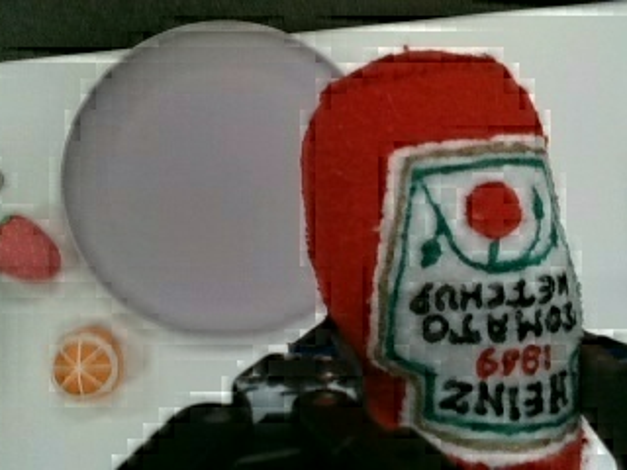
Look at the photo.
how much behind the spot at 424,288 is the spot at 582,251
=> 310 millimeters
